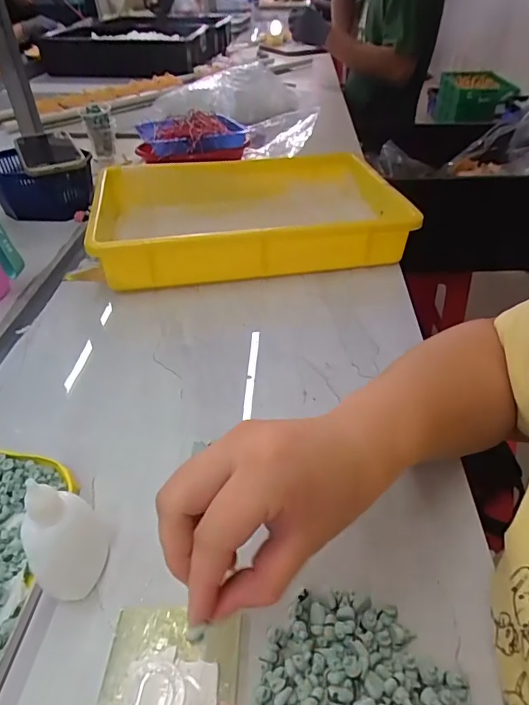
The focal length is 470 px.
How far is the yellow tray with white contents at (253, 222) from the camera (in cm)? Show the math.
Edges: (84, 240), (418, 209)
Physical size ≈ 42.4 cm
Size in the image = √((418 - 84)² + (240 - 209)²) = 335 px
Distance from the camera = focal length · physical size / size in the image = 470 · 42.4 / 335 = 59.5 cm
